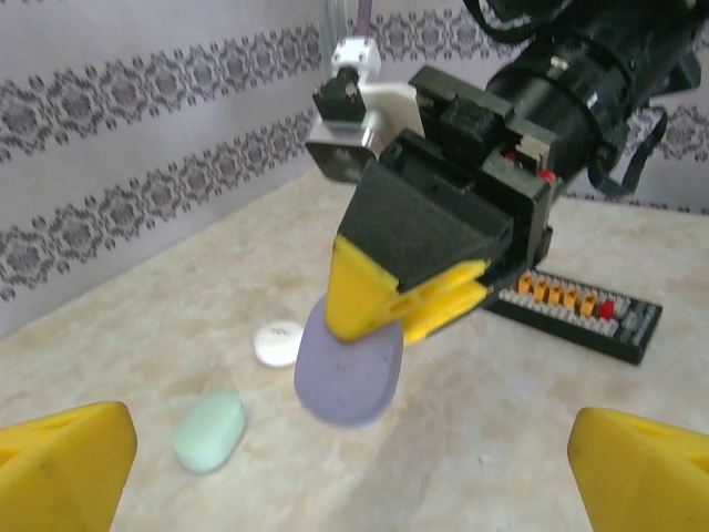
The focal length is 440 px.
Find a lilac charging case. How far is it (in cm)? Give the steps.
Pixel: (349, 377)
Endpoints: (298, 352), (397, 382)
Size in the image = sqrt((397 - 298)**2 + (382 - 352)**2) = 103 px
Actual size ~ 4.2 cm
Depth = focal length * actual size / size in the image = 440 * 4.2 / 103 = 17.9 cm
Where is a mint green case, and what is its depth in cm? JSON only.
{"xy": [208, 430], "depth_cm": 30.2}
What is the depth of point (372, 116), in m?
0.212
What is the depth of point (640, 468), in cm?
7.3
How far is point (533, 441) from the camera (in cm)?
29.5
